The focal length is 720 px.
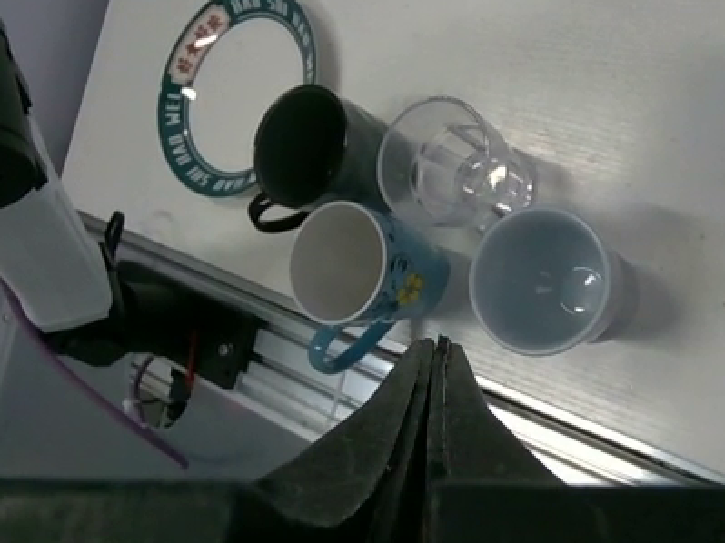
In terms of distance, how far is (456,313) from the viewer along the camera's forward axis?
21.00 inches

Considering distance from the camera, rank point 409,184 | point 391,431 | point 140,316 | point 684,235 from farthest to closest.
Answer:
1. point 140,316
2. point 409,184
3. point 684,235
4. point 391,431

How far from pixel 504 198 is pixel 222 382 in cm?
31.0

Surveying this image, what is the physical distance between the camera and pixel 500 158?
48.1cm

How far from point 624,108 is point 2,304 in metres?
0.748

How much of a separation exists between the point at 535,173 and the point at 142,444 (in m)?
0.466

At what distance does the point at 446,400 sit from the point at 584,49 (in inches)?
17.67

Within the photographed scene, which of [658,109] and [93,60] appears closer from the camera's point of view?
[658,109]

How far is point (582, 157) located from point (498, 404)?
0.608ft

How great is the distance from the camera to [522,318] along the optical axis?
1.395ft

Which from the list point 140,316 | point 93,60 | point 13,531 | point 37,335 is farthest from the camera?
point 93,60

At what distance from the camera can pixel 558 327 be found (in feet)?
1.426

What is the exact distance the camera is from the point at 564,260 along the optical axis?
0.443 metres

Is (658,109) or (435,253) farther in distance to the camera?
(435,253)

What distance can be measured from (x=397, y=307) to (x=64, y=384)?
48.1 cm

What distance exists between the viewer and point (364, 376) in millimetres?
575

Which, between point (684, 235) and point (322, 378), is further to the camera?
point (322, 378)

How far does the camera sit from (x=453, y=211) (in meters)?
0.486

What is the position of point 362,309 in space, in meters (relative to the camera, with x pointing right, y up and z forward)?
(0.001, -0.024, 0.452)

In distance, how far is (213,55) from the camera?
715mm

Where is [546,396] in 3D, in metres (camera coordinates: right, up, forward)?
(0.127, -0.087, 0.483)

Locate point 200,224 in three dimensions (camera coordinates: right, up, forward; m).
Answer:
(-0.153, 0.045, 0.712)

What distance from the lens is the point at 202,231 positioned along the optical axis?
2.327ft
